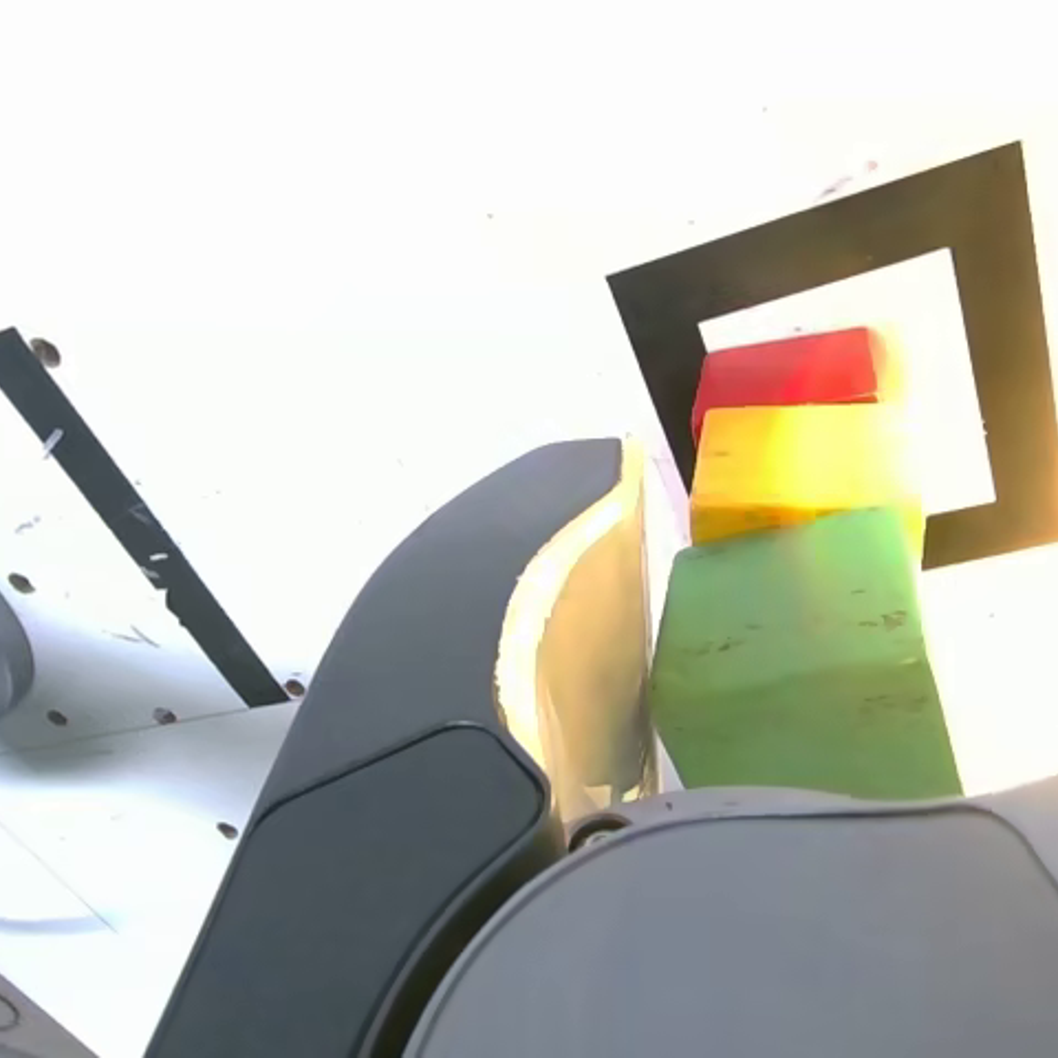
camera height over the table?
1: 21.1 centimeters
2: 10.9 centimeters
1
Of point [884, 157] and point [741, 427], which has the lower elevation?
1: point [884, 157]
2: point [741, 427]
1
